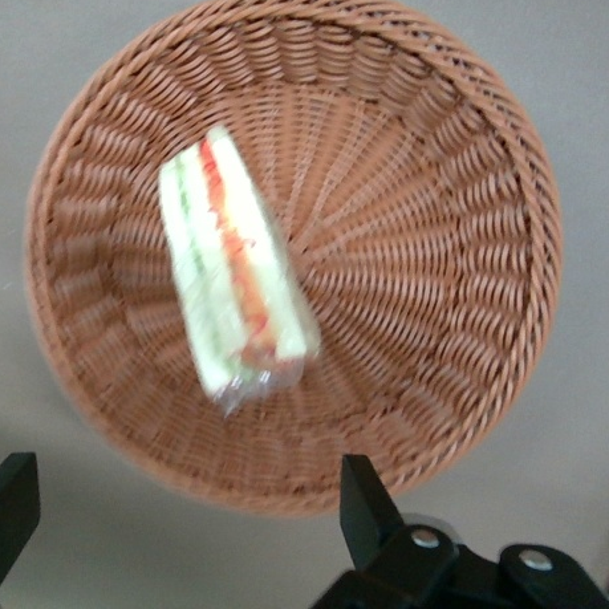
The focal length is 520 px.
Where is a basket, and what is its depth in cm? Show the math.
Location: (442, 145)
Edge pixels: (94, 77), (496, 421)
Apparent size = √((496 − 94)² + (421 − 77)²) = 529 px
Real size ≈ 28.9 cm
Distance = focal length × real size ÷ apparent size = 520 × 28.9 ÷ 529 = 28.4 cm
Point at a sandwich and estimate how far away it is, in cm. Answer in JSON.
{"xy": [232, 283], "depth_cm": 23.3}
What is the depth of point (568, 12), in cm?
28.8
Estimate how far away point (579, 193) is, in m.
0.307
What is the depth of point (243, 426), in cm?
34.6
